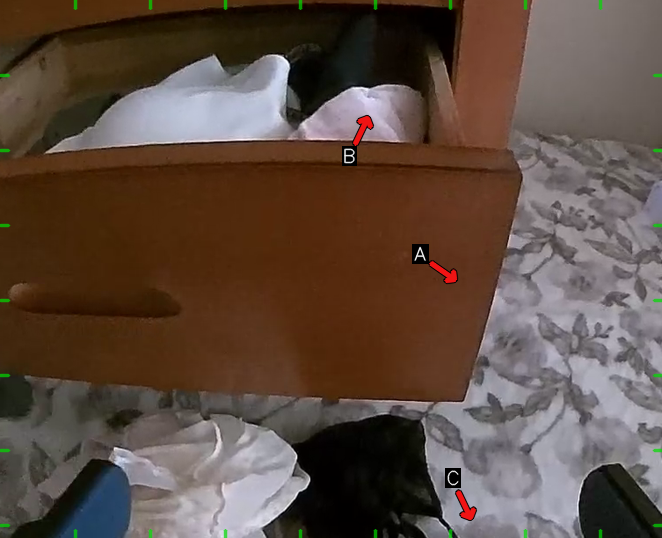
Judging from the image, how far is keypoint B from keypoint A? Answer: 0.115 m
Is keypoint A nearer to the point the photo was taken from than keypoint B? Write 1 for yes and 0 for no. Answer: 1
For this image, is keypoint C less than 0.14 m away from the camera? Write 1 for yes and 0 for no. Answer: 0
